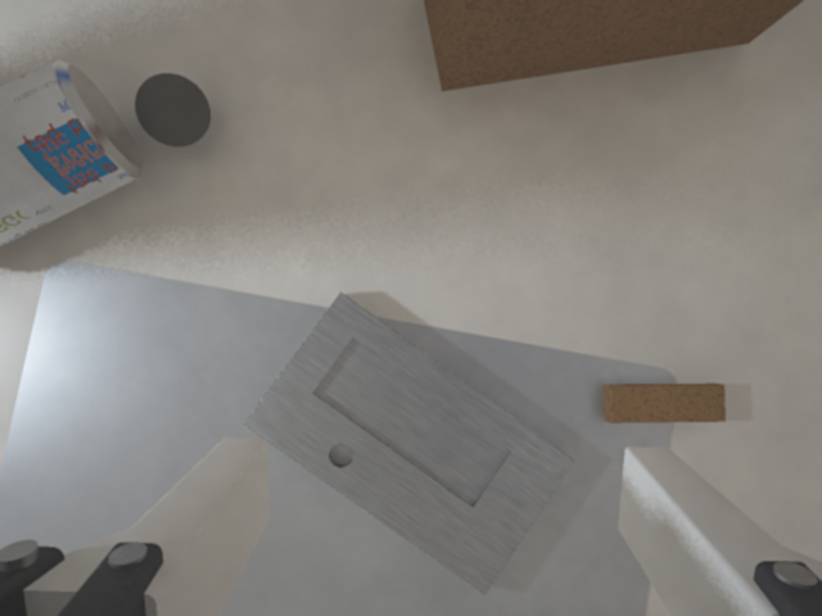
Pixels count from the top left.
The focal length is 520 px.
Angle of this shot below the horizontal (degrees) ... 85
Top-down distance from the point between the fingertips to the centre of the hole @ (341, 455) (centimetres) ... 5.0
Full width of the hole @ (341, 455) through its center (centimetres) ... 1.4
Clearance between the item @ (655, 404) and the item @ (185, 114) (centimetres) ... 28.6
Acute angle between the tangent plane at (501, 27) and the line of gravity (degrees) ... 0
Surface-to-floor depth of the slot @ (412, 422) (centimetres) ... 0.4
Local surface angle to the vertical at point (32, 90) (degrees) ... 73
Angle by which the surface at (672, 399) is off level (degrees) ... 0
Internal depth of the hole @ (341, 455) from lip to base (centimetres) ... 0.8
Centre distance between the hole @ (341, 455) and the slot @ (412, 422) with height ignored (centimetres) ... 4.5
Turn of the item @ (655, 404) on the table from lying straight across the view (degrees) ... 0
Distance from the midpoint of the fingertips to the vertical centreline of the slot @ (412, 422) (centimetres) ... 2.0
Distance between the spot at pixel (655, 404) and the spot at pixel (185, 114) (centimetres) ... 32.2
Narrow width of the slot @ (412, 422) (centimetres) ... 3.9
